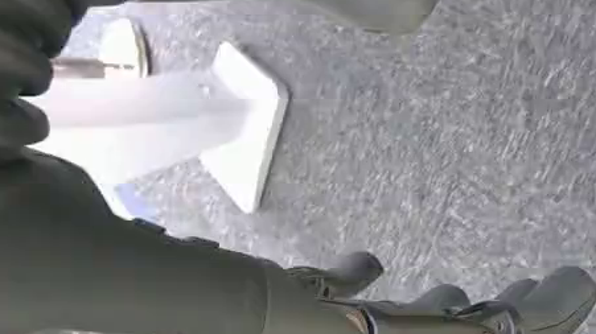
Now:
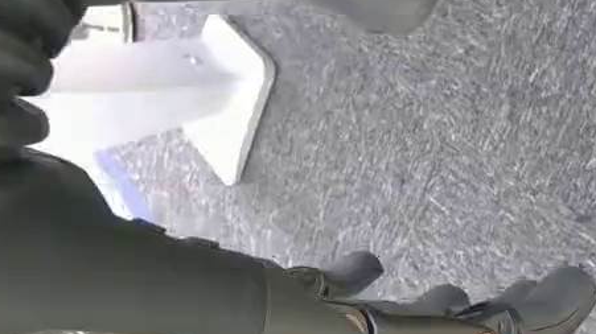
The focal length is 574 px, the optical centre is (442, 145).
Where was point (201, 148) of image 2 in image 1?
[219, 178]
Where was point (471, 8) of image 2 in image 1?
[480, 16]
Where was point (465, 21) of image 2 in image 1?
[476, 30]
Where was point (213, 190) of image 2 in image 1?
[233, 219]
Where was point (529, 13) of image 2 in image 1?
[539, 17]
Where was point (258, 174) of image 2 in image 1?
[276, 201]
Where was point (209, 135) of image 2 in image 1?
[226, 164]
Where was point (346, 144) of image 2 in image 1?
[363, 163]
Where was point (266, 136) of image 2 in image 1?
[282, 162]
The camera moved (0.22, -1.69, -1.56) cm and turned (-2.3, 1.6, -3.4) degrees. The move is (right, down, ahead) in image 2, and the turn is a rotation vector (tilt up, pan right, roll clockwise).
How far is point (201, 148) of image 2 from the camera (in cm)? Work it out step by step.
Same point in image 1: (219, 178)
Lens distortion: small
Corrected for the turn = (219, 178) rotated by (2.3, -1.6, 3.4) degrees = (200, 141)
Shift in y = 141 - 148 = -7 px, too small to triangulate
Depth by eye ~ 137.7 cm
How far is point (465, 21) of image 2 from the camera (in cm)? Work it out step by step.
Same point in image 1: (476, 30)
Lens distortion: small
Corrected for the turn = (476, 30) rotated by (2.3, -1.6, 3.4) degrees = (468, 8)
Shift in y = 8 - 21 = -13 px
Pixels from centre = 8 - 145 = -137 px
Depth = (focal length * move down - pixels from centre * move ahead) / shift = (574 * (-1.69) - (-137) * (-1.56)) / (-13) = (-970.06 - 213.72) / (-13) = -1183.78 / (-13) = 91.1 cm
